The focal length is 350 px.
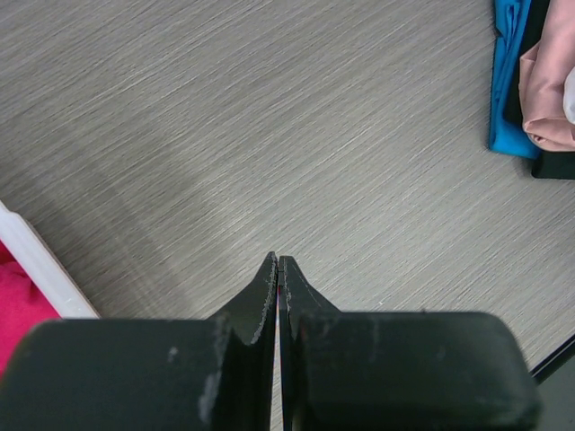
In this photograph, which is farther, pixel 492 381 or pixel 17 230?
pixel 17 230

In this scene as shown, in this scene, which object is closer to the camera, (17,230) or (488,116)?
(17,230)

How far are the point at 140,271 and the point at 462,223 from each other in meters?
0.33

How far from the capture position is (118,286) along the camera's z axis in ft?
1.06

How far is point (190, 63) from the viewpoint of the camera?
0.33 metres

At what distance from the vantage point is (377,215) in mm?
365

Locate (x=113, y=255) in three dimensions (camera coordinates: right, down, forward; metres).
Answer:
(-0.161, 0.035, 0.323)

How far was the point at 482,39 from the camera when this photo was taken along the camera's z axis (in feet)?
1.25

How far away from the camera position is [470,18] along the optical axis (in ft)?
1.24

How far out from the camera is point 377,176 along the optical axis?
1.195 feet

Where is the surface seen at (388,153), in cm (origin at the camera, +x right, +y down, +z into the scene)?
(10.4, -6.6, 36.6)

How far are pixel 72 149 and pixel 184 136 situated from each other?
100mm

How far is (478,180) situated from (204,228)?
0.30 metres

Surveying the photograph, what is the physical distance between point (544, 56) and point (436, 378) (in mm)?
422

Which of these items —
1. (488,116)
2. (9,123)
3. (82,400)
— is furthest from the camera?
(488,116)

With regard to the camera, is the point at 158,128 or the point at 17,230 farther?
the point at 158,128

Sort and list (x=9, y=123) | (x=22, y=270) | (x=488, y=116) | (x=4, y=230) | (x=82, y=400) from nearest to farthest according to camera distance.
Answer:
(x=82, y=400) → (x=4, y=230) → (x=22, y=270) → (x=9, y=123) → (x=488, y=116)

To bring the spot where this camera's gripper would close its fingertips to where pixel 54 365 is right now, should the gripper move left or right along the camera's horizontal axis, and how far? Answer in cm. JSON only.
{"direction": "left", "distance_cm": 1.7}

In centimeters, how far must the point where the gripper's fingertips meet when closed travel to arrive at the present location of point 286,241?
20.1

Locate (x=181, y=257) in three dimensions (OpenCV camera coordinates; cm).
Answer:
(-10.1, 3.8, 33.3)

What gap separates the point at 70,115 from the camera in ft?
1.03

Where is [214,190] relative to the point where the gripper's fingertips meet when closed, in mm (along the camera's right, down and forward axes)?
(-67, -44, 188)

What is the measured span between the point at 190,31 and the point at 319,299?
1.060ft

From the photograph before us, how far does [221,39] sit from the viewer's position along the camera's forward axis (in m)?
0.34

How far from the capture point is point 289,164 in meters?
0.35

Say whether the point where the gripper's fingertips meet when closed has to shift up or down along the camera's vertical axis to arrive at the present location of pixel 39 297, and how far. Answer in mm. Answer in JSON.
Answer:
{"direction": "down", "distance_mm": 33}

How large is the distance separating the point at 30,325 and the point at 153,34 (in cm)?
26.4
